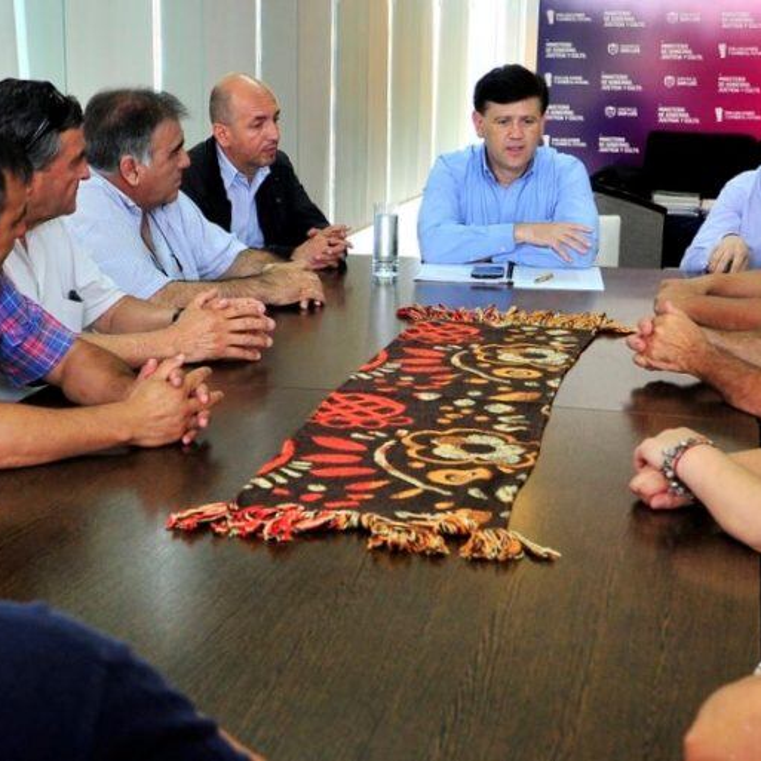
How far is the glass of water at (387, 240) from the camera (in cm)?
350.2
